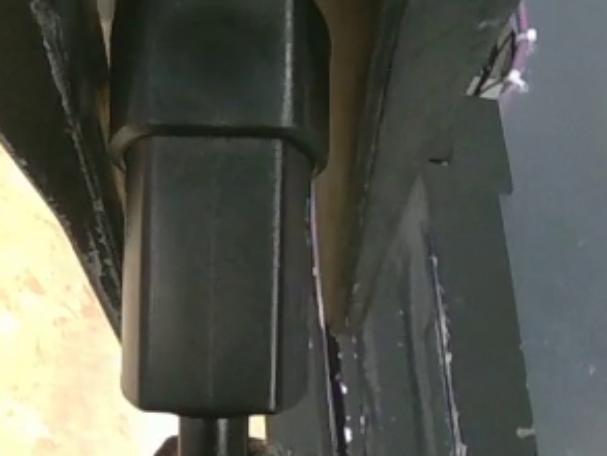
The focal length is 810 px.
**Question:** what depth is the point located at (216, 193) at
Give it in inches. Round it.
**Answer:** 4 inches

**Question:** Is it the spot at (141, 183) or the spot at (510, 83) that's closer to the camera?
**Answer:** The spot at (141, 183)

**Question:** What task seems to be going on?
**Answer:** Unclear; no obvious task is visible.

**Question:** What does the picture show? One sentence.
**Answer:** A close-up of a black, boxy part with a short rod at its lower end, among dark panels, with a bright tan surface on the left and a blue-grey one on the right.

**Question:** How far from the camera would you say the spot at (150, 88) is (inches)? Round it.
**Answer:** 4 inches

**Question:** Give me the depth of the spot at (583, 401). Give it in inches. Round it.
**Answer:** 18 inches

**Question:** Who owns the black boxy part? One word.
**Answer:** Unknown

